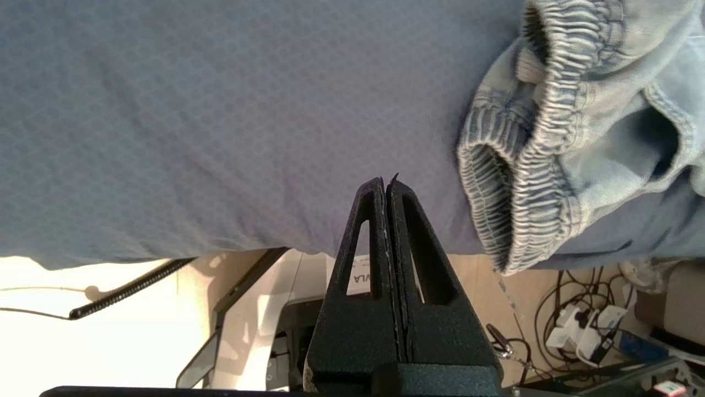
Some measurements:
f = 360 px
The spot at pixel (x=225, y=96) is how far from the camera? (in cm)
21.3 centimeters.
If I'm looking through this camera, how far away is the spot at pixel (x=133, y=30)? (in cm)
Looks like 18.7 centimeters.
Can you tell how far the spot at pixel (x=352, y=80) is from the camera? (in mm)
Roughly 242 millimeters.
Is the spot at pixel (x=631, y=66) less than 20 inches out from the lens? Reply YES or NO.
YES.
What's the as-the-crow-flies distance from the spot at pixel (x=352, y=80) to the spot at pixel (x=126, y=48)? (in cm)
About 13.1 centimeters.
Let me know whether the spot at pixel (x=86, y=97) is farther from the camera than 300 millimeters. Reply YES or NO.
NO.
